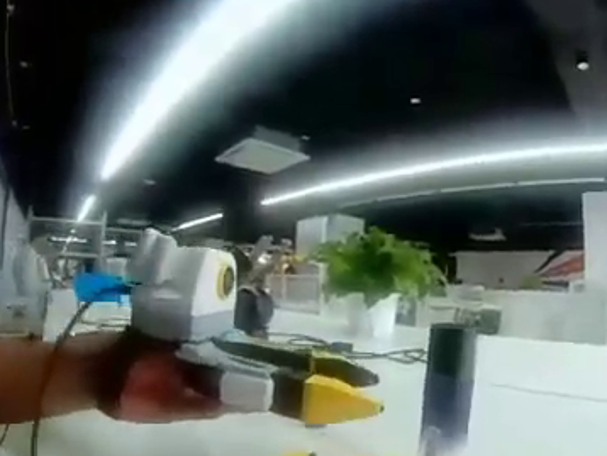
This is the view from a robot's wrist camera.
Seen from the camera, the green plant near (373,272) lies at a depth of 0.95 m.
The spot at (484,70) appears at a camera distance of 2.54 m.
The camera depth at the bottle near (445,390) is 0.21 m.
Comparing how far the spot at (384,124) and the spot at (472,66) are from the camera, the nearer is the spot at (472,66).
From the lens, the spot at (575,44) is about 1.87 m away.
Judging by eye, the spot at (399,433) is 0.30 m from the camera.
Between the spot at (336,417) and the spot at (368,56), the object deeper in the scene is the spot at (368,56).
